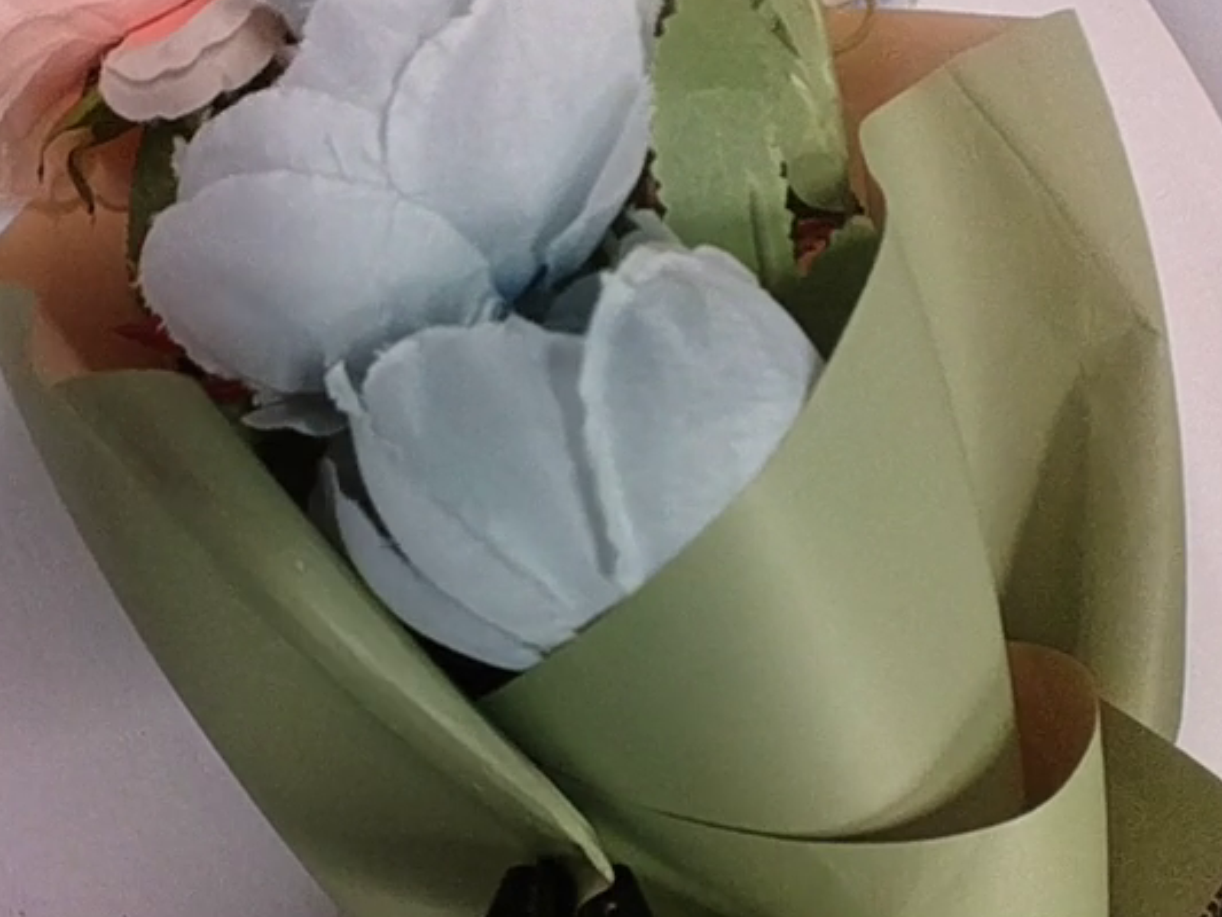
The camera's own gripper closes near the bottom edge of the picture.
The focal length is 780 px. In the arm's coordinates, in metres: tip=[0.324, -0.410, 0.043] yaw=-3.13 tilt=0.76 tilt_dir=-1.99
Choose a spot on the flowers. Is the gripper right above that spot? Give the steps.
Flowers: pixel (528, 395)
Where the gripper would land: (579, 889)
Error right in the image ≈ -0.020 m
Error up in the image ≈ 0.049 m
Image right, in the arm's axes = (cos(yaw), sin(yaw)) = (cos(-3.13), sin(-3.13)) = (-1.000, -0.012)
Image up, in the arm's axes = (-sin(yaw), cos(yaw)) = (0.012, -1.000)
Move = error right · image right + error up · image up = -0.020 · (-1.000, -0.012) + 0.049 · (0.012, -1.000) = (0.021, -0.049) m
Target = tip + move = (0.324, -0.410) + (0.021, -0.049) = (0.345, -0.459) m
Length of the move = √(0.021² + (-0.049)²) = 0.053 m
Lined up (within 0.02 m)? 0.053 ≥ 0.02, so no
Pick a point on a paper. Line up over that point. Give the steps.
Paper: pixel (895, 578)
Where the gripper would land: (579, 889)
Error right in the image ≈ 0.011 m
Error up in the image ≈ 0.036 m
Image right, in the arm's axes = (cos(yaw), sin(yaw)) = (cos(-3.13), sin(-3.13)) = (-1.000, -0.012)
Image up, in the arm's axes = (-sin(yaw), cos(yaw)) = (0.012, -1.000)
Move = error right · image right + error up · image up = 0.011 · (-1.000, -0.012) + 0.036 · (0.012, -1.000) = (-0.011, -0.036) m
Target = tip + move = (0.324, -0.410) + (-0.011, -0.036) = (0.313, -0.446) m
Length of the move = √((-0.011)² + (-0.036)²) = 0.038 m
Lined up to begin with (within 0.02 m)? 0.038 ≥ 0.02, so no
